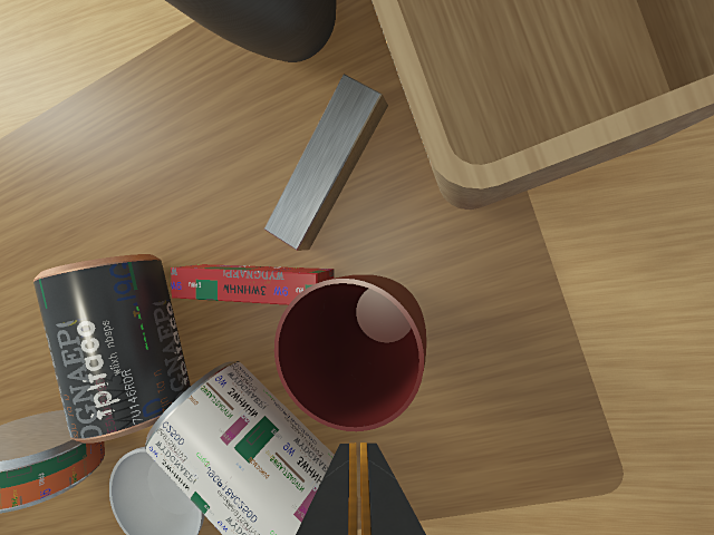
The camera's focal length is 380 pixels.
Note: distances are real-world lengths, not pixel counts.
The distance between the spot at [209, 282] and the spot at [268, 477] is 0.121 meters.
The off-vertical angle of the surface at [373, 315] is 90°.
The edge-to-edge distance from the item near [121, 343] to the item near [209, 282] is 0.011 meters.
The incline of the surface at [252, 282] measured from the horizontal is 0°.
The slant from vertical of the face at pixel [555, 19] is 90°.
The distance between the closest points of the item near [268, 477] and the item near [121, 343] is 0.004 meters.
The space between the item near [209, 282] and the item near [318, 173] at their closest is 0.013 meters.
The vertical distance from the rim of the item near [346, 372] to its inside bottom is 0.092 meters.
